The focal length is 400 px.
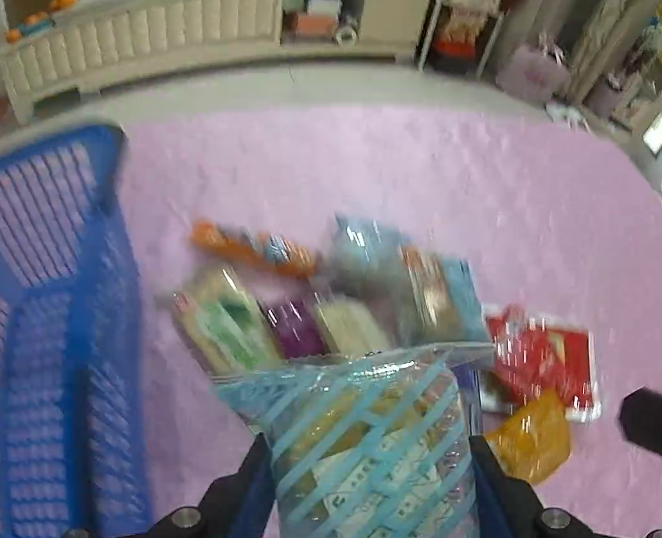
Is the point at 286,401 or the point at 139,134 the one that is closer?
the point at 286,401

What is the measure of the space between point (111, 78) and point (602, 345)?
1710mm

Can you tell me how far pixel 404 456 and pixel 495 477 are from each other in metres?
0.026

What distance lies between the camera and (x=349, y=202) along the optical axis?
1.197ft

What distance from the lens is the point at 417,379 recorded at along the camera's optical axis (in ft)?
0.347

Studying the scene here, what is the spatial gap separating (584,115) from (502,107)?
0.554 metres

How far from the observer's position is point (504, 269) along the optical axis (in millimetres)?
338

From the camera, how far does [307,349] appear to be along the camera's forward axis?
256 millimetres

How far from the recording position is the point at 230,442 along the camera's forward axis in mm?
228

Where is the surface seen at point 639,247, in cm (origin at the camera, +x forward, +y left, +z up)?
(39.6, -39.3, 4.7)

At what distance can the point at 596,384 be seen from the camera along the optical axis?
258mm

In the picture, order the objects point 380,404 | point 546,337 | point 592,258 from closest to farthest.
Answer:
point 380,404 → point 546,337 → point 592,258

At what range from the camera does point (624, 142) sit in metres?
1.440

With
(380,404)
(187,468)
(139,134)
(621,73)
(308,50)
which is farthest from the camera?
(621,73)

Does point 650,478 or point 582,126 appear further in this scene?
point 582,126

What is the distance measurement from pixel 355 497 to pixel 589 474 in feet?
0.832

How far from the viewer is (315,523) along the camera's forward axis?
0.090 metres

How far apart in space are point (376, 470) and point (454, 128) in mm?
471

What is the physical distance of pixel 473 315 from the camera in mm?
261

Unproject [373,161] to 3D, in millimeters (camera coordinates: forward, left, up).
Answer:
(408, -43, 116)

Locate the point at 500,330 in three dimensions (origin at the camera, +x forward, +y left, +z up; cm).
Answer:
(28.3, -13.2, -4.5)
